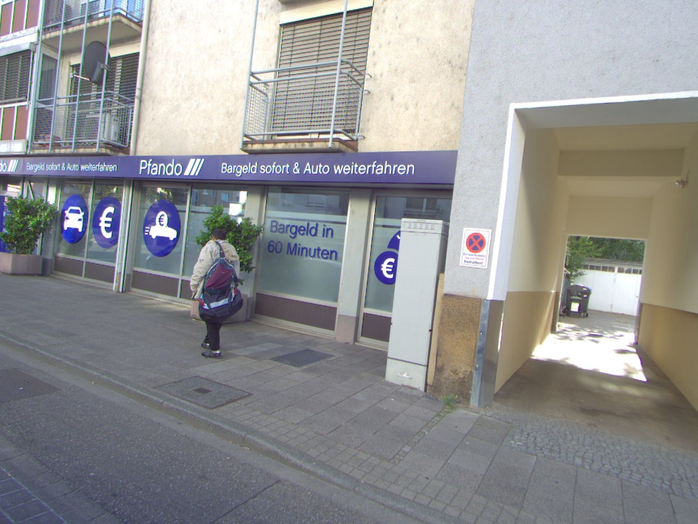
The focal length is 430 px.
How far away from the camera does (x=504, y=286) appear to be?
4613mm

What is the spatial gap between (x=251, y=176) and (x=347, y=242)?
206 centimetres

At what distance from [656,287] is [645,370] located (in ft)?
9.54

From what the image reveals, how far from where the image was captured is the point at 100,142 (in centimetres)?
960

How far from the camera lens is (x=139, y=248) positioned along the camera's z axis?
9.99 m

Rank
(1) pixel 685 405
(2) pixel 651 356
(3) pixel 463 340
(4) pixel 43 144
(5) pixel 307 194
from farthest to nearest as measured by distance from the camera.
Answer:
(4) pixel 43 144 > (2) pixel 651 356 > (5) pixel 307 194 > (1) pixel 685 405 > (3) pixel 463 340

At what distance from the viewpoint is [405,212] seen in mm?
9553

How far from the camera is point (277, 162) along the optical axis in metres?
7.19

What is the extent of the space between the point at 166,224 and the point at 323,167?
176 inches

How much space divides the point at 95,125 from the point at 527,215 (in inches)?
370

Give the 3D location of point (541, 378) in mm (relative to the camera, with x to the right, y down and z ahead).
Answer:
(2894, 1678, 6335)

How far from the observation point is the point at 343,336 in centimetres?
694

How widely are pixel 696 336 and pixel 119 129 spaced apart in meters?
11.4

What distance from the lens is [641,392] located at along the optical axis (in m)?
6.11

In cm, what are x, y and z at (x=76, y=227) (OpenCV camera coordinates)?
(-682, -82, 1107)

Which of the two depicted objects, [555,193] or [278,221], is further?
[555,193]

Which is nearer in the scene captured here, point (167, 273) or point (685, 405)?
point (685, 405)

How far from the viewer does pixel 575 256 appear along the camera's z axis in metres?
26.7

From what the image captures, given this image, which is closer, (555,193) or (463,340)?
(463,340)

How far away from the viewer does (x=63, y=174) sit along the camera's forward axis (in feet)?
34.2

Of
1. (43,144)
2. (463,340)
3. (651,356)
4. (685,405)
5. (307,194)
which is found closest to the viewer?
(463,340)

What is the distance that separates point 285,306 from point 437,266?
3606 millimetres

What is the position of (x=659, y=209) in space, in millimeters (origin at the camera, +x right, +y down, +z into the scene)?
(7921, -1277, 10765)
